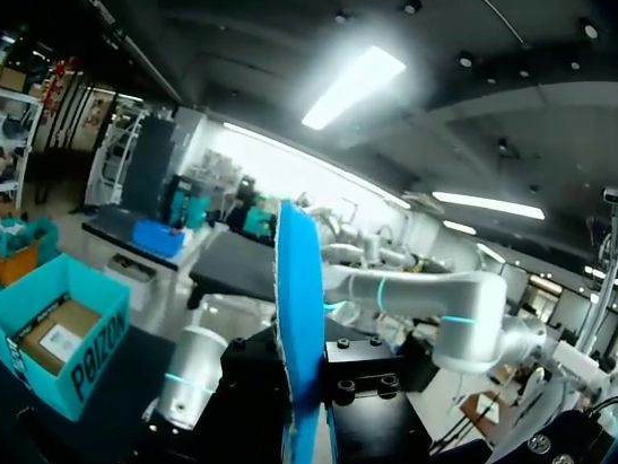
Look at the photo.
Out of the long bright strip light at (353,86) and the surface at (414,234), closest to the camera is the long bright strip light at (353,86).
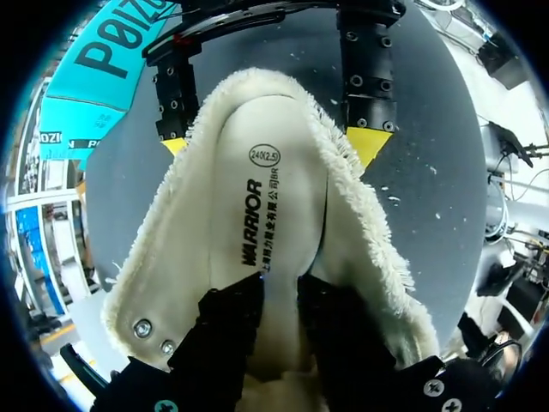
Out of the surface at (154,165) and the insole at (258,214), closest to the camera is the insole at (258,214).
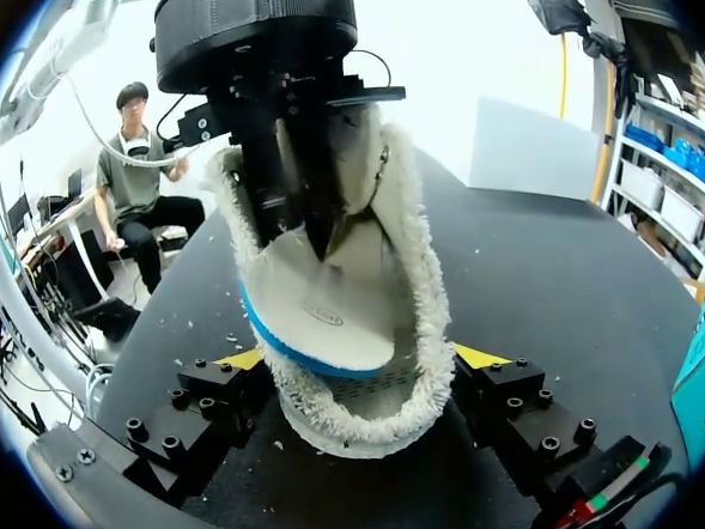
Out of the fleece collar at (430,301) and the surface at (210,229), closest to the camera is the fleece collar at (430,301).
